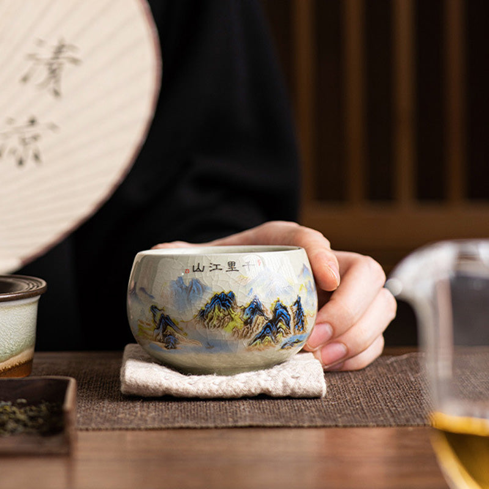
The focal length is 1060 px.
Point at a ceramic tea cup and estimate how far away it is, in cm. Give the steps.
Position in the image: (222, 306)
Opposite edges: (127, 308), (316, 304)
Apparent size = √((316 − 127)² + (308 − 304)²) = 189 px
Real size ≈ 9.0 cm
Distance = focal length × real size / apparent size = 1060 × 9.0 / 189 = 50.5 cm
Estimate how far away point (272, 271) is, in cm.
50.8
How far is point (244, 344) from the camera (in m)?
0.504
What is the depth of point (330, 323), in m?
0.571
